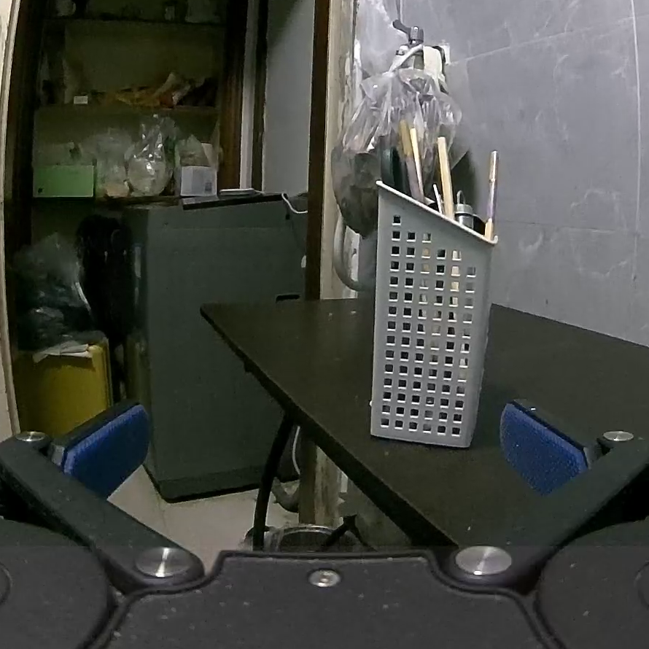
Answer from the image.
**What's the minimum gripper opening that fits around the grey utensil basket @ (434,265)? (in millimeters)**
approx. 76 mm

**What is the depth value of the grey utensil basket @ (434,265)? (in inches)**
approx. 13.8 in

